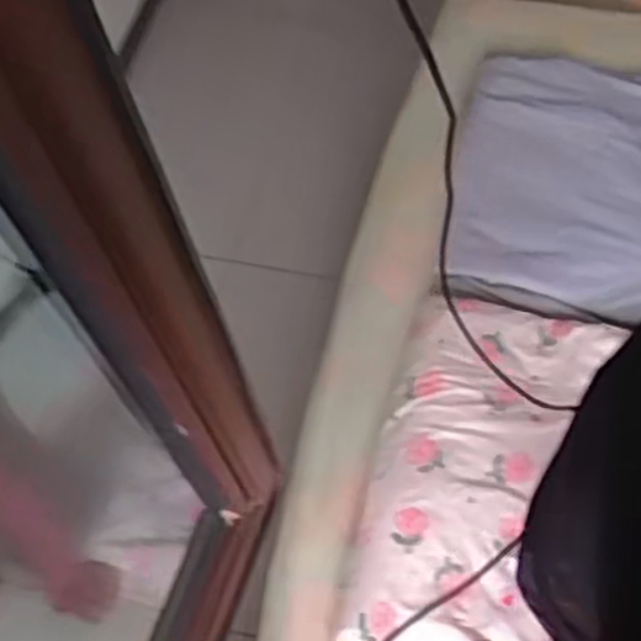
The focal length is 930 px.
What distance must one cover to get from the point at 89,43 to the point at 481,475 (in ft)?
3.203

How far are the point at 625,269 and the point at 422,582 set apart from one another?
1.985ft

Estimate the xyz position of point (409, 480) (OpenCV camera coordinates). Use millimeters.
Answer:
(125, 222, 1277)

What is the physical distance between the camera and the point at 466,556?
122.2 centimetres

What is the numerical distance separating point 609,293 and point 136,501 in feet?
2.557

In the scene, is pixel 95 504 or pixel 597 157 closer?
pixel 95 504

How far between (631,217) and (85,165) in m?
1.240

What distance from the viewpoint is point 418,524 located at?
124.0 centimetres

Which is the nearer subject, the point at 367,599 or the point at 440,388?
the point at 367,599

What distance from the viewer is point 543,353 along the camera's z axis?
1.360 m

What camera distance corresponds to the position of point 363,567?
122.0 centimetres

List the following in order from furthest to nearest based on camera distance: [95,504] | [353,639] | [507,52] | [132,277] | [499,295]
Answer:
1. [507,52]
2. [499,295]
3. [95,504]
4. [353,639]
5. [132,277]

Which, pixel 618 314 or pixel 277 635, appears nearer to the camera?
pixel 277 635

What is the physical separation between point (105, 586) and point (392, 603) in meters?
0.447

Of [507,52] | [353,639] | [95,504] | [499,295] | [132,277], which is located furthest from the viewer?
[507,52]

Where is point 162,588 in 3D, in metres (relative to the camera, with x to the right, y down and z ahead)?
(-0.216, 0.369, 1.295)

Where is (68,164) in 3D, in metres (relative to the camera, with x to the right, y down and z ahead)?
(-0.115, -0.071, 0.443)

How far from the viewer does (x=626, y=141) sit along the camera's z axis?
159.9 centimetres

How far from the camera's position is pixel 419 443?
1300mm

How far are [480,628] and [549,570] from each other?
699mm

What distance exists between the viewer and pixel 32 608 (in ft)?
4.529

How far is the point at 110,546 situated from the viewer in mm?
1323

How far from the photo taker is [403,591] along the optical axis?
1205mm
